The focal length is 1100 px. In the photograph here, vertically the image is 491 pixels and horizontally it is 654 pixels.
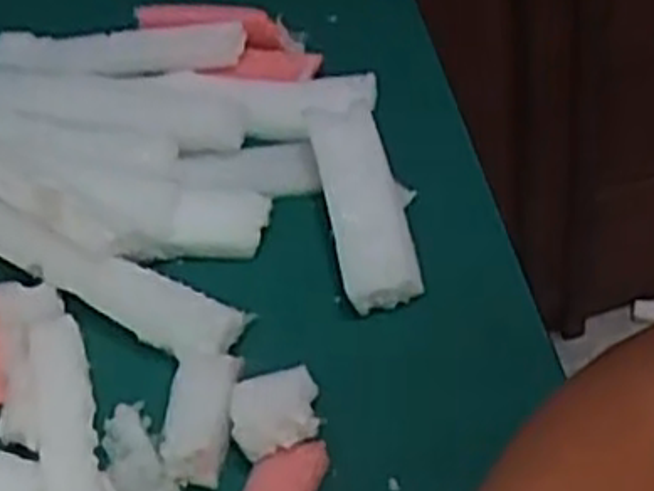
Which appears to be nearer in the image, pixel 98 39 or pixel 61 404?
pixel 61 404

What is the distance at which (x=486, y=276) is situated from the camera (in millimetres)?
492

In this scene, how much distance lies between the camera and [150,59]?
58.6 centimetres

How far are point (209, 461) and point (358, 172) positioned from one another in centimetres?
14.8

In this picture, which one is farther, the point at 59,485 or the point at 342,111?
the point at 342,111

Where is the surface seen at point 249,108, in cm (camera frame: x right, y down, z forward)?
(-3.8, -6.7, 54.0)

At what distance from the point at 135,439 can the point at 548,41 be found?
66.2cm

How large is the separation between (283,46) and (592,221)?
0.660 m

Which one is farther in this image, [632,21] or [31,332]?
[632,21]

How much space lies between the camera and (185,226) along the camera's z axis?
0.502 m

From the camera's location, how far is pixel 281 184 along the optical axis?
20.66 inches

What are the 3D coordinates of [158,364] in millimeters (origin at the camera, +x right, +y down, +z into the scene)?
(-71, 50, 474)

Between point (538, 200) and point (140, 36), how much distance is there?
646 millimetres

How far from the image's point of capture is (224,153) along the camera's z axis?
540 mm

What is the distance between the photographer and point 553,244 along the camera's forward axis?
1183 millimetres

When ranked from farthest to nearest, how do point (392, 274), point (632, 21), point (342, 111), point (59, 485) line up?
point (632, 21), point (342, 111), point (392, 274), point (59, 485)

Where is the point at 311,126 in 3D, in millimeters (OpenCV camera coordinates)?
(-7, -56, 521)

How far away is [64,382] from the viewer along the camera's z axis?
1.456ft

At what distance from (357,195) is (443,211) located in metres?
0.049

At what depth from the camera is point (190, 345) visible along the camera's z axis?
18.11 inches

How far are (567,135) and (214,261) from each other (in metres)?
0.662

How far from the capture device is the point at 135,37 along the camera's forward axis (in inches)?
23.17

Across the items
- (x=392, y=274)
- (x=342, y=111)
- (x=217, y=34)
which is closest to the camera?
(x=392, y=274)
